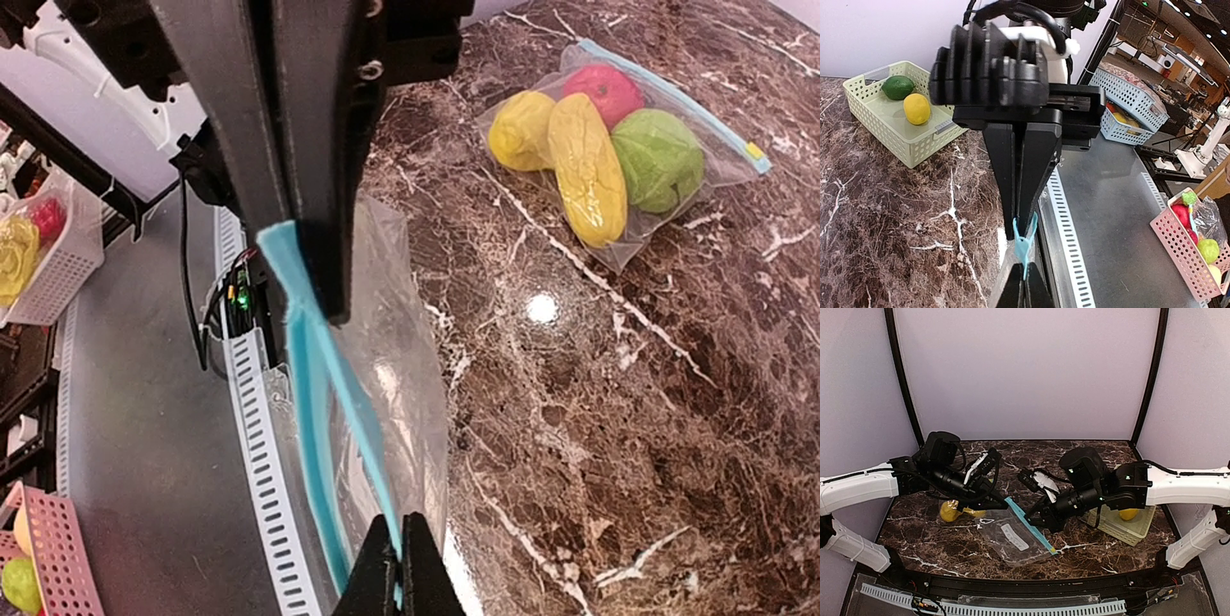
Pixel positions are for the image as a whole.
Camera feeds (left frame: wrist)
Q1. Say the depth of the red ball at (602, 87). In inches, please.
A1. 11.7in

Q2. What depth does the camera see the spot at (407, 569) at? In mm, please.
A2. 70mm

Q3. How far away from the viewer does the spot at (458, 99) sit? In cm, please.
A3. 45.6cm

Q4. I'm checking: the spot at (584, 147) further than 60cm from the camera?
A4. nope

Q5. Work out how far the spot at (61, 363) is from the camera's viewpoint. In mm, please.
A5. 566mm

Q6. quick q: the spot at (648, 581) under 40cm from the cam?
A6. yep

